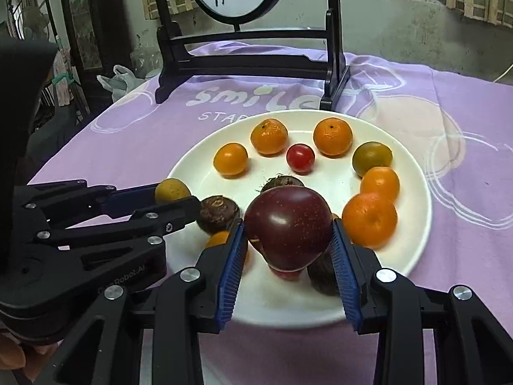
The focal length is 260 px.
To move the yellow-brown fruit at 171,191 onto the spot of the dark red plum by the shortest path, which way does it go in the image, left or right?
right
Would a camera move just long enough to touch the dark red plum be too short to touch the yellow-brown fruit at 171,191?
yes
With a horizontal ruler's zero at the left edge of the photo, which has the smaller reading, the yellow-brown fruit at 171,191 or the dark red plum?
the yellow-brown fruit
